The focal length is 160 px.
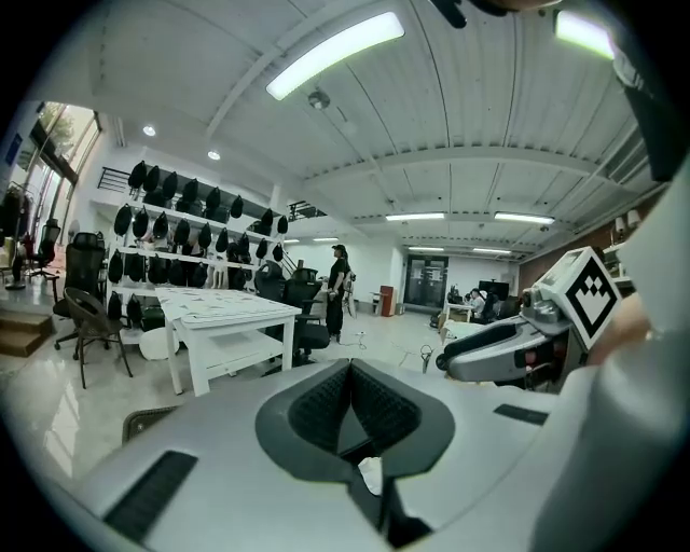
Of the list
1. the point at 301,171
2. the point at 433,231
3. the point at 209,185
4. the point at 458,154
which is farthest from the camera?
the point at 433,231

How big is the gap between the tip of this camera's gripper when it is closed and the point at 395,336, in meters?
3.276

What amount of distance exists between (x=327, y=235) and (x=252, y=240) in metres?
3.493

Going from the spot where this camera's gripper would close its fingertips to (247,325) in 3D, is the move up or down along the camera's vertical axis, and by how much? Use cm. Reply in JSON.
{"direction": "down", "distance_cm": 14.6}

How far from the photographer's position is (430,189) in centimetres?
266.1

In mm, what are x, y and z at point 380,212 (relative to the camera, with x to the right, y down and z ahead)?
(851, -1749, 4118)

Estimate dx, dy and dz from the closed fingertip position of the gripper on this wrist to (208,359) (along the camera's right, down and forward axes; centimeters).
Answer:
(-61.4, 29.9, 43.0)

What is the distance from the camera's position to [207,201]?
1.361 m

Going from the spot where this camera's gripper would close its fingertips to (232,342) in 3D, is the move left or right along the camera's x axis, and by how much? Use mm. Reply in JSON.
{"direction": "left", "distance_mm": 639}

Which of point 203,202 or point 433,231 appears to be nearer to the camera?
point 203,202

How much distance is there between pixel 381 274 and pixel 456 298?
2.249 meters

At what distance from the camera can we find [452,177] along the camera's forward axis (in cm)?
218.0

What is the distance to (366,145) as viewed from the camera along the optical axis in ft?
6.311

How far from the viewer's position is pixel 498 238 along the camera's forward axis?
3768 mm

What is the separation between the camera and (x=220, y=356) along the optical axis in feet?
1.947

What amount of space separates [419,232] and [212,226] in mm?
5036

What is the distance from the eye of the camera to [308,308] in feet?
5.822

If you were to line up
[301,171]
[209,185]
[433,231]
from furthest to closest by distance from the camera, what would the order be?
1. [433,231]
2. [301,171]
3. [209,185]

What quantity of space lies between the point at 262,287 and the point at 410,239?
5.000 meters

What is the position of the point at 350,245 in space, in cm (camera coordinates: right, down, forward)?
(10.0, -111.7, 537.4)

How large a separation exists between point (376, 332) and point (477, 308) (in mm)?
2642

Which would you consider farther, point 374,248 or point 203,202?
point 374,248

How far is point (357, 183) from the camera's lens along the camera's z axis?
2926 millimetres

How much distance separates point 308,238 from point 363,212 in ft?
8.144

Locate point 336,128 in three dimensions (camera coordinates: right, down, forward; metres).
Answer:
(-0.144, -1.961, 1.689)

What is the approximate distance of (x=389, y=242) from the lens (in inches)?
190.92

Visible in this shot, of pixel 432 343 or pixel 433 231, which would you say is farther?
pixel 433 231
